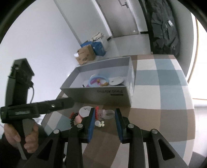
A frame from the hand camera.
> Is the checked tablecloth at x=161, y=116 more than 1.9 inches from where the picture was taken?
yes
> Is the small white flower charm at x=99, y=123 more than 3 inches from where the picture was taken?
yes
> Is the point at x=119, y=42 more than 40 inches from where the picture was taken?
yes
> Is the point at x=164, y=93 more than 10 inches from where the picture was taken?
no
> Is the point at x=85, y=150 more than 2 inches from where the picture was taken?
yes
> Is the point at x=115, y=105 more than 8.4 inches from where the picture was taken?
no
